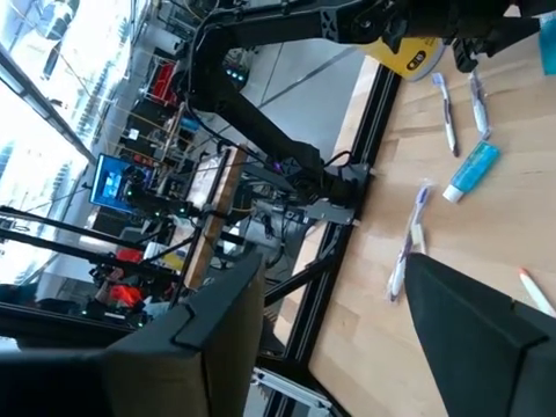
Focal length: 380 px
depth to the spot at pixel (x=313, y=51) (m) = 4.01
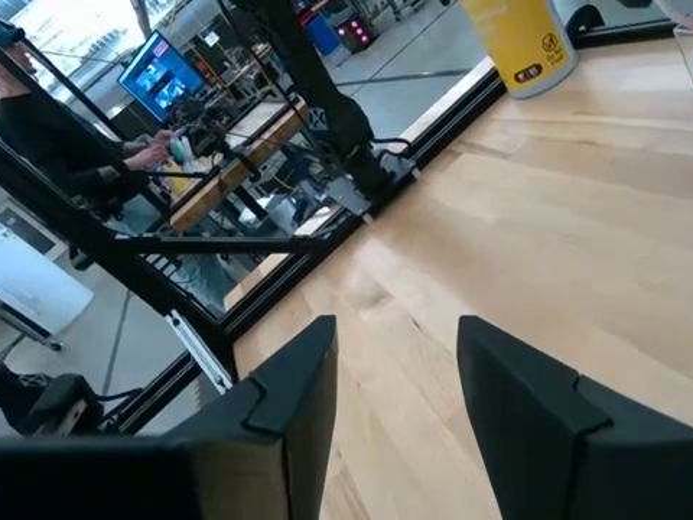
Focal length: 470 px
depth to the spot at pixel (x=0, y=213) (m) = 5.19
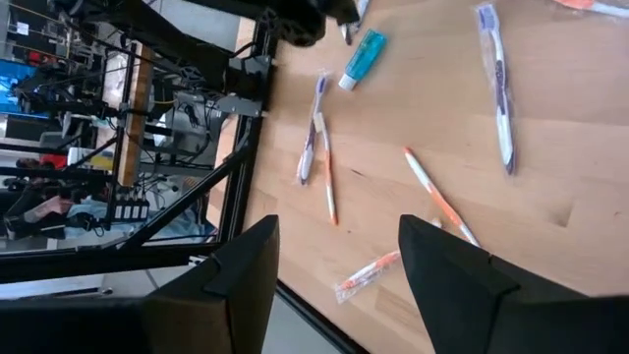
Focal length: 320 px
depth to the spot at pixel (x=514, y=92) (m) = 0.32
